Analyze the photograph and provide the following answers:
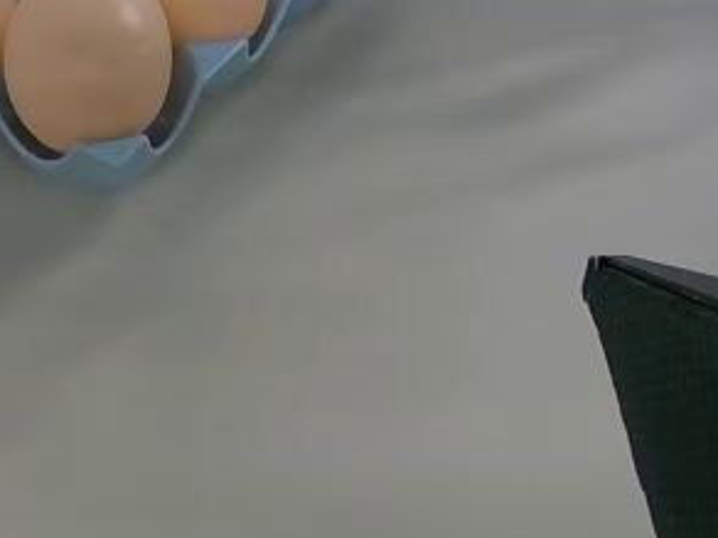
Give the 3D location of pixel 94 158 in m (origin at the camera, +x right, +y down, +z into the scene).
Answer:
(-0.062, -0.026, 0.223)

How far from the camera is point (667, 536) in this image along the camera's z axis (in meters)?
0.094

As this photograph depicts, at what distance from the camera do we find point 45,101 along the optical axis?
0.726 feet

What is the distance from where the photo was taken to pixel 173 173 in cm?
25.7

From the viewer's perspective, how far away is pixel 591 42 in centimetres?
34.1

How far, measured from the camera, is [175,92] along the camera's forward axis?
24.2 centimetres

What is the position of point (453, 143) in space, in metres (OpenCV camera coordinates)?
(0.026, -0.036, 0.286)

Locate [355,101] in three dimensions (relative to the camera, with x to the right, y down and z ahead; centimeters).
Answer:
(-0.2, -5.1, 29.6)

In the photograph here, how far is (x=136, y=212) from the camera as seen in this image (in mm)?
243

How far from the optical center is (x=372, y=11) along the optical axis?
1.106 ft

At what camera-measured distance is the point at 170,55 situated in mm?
246

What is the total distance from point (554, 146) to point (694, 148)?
45 millimetres

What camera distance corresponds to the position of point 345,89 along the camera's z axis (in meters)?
0.299
